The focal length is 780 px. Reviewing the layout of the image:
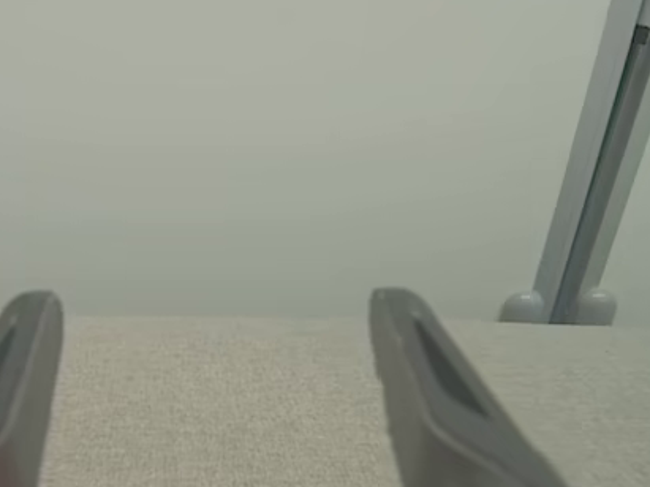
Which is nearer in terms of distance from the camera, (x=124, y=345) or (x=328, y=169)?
(x=124, y=345)

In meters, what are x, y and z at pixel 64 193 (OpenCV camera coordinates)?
(-0.221, -0.043, 0.631)

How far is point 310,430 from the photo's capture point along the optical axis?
326 mm

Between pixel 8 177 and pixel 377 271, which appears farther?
pixel 377 271

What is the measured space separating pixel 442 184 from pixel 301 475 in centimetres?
44.6

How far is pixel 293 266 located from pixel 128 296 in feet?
0.499

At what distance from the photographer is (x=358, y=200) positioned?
27.29 inches

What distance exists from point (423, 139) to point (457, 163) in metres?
0.041

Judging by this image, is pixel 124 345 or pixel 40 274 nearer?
pixel 124 345

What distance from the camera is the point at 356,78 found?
648 mm

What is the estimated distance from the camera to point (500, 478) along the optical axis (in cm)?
7.8

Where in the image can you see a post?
[639,49]

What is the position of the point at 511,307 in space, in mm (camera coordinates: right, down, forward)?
(178, 62, 767)

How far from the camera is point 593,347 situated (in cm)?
43.5

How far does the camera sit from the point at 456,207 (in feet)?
2.354

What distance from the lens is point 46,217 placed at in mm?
636

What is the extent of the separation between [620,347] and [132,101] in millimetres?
402

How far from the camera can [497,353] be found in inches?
16.33
